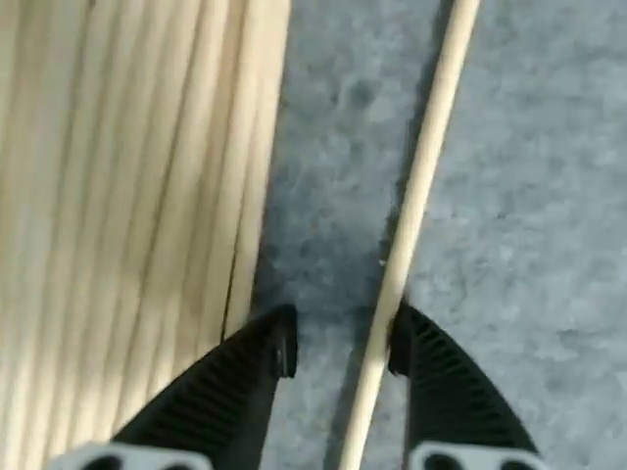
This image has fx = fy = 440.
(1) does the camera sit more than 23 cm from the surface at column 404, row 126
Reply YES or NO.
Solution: NO
